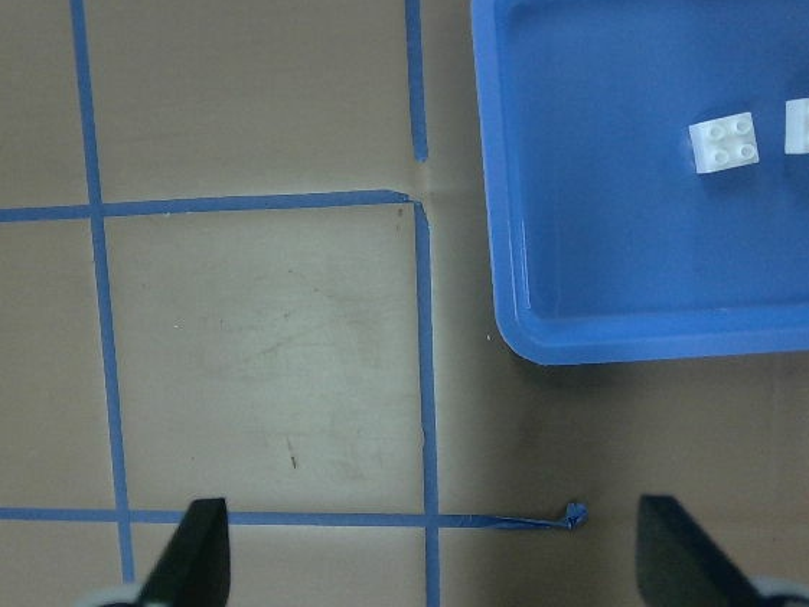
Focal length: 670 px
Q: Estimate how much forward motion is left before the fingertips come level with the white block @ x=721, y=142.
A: ~27.7 centimetres
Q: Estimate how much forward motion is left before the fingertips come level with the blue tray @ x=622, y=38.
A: ~30.2 centimetres
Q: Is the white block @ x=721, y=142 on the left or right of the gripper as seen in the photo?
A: right
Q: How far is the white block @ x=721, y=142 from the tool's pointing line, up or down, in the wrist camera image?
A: up 10.4 centimetres
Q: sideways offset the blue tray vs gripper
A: right 14.1 centimetres
